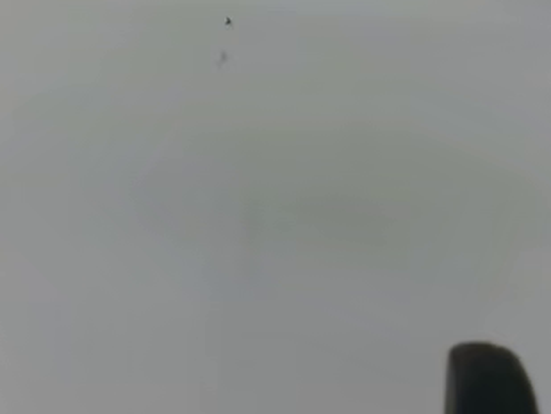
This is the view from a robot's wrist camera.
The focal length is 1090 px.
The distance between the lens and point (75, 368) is 47.7 cm.
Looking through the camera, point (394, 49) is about 53.9 cm away.
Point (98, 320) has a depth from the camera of 48.5 cm.
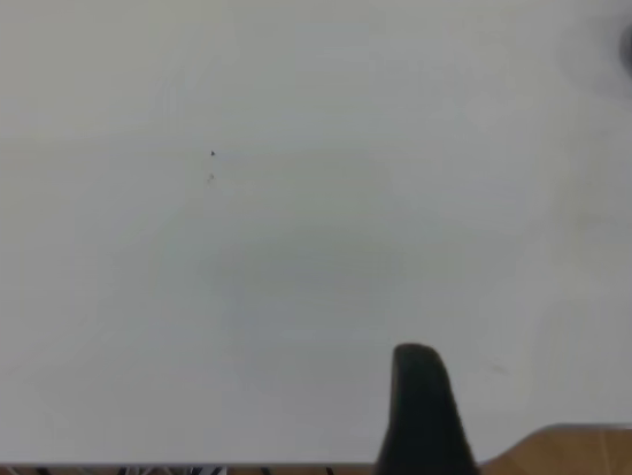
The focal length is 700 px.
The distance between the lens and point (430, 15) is 60.7 cm.
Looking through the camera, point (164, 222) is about 52.1 cm away.
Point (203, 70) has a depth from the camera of 58.4 cm.
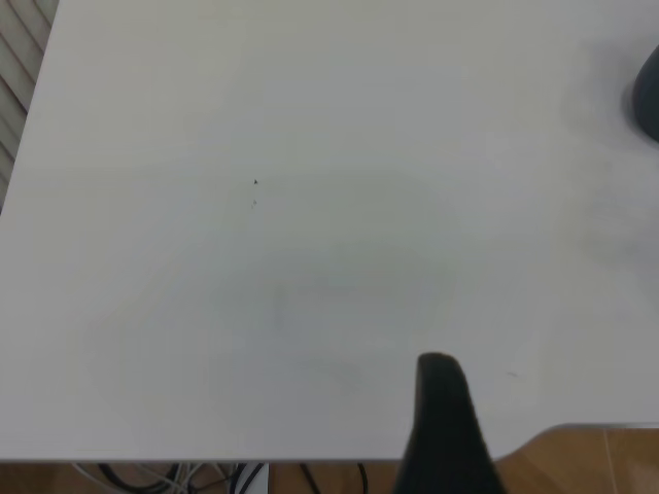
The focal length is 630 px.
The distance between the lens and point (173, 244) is 52.4 cm.
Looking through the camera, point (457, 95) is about 58.5 cm away.
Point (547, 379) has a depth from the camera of 46.5 cm.
